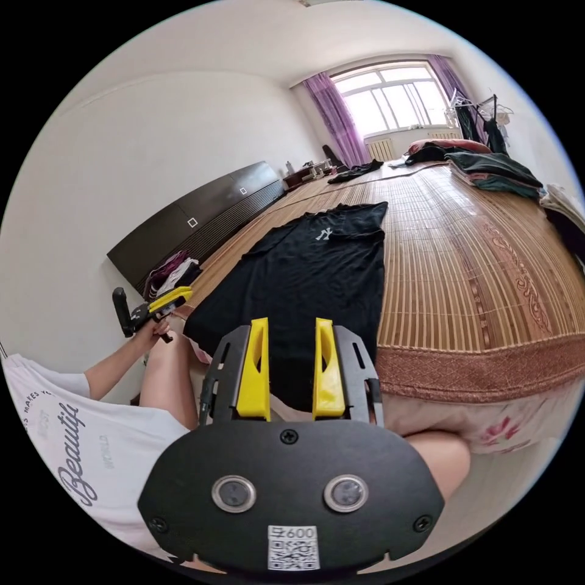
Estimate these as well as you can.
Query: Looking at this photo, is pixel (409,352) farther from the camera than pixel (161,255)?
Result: Nope.
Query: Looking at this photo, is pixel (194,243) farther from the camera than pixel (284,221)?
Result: Yep.
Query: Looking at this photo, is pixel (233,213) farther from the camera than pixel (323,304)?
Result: Yep.
